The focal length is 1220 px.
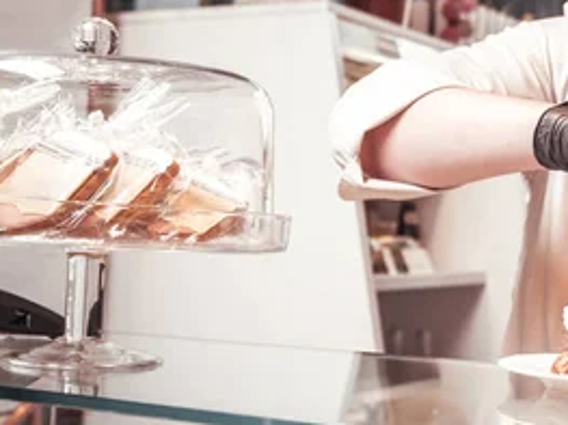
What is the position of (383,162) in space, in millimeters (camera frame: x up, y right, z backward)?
(58, 117, -1426)

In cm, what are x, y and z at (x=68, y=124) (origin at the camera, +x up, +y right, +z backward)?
(9, -21, -120)

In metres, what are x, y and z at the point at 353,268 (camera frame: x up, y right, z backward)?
(-0.13, 0.16, -2.80)

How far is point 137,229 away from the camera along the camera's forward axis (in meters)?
1.10

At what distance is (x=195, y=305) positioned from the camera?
9.89 ft

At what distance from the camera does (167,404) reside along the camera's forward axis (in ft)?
2.97

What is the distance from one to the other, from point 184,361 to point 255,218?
150 mm

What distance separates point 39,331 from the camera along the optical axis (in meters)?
1.31

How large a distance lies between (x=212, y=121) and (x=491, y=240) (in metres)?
2.38

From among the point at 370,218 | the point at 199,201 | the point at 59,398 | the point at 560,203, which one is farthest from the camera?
the point at 370,218

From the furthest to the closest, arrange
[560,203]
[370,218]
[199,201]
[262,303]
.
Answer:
1. [370,218]
2. [262,303]
3. [560,203]
4. [199,201]

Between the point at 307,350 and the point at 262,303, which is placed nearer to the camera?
the point at 307,350

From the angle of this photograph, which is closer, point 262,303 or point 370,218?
point 262,303

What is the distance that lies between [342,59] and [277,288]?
56 centimetres

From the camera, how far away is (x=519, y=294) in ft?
5.55

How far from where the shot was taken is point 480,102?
130 centimetres

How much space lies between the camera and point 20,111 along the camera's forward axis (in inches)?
48.8

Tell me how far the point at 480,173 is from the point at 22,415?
51.4 inches

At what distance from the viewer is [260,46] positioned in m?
2.94

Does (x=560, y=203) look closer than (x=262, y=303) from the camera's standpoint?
Yes

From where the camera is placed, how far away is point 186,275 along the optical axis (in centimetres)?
302

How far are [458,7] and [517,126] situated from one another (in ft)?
8.53

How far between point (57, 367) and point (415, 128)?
494 millimetres
